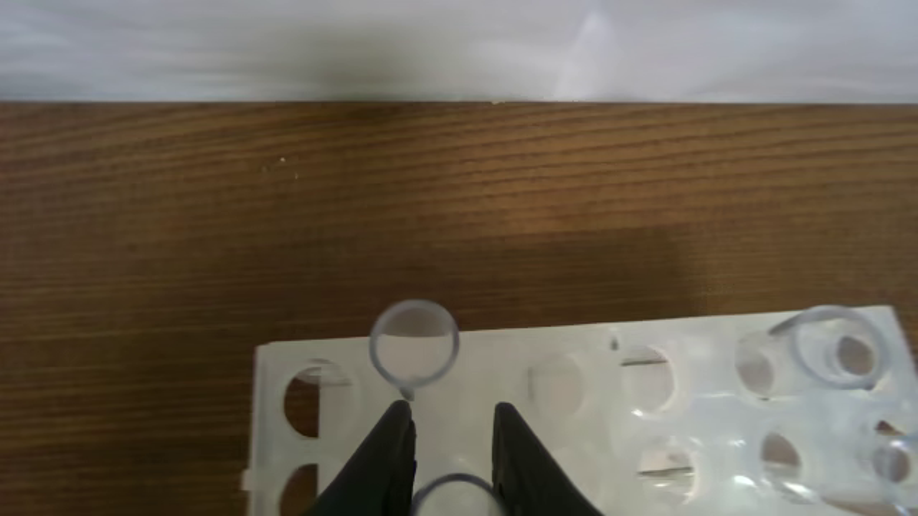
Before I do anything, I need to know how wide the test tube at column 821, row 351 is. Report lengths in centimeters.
2.2 cm
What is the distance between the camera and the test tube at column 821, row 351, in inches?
5.3 in
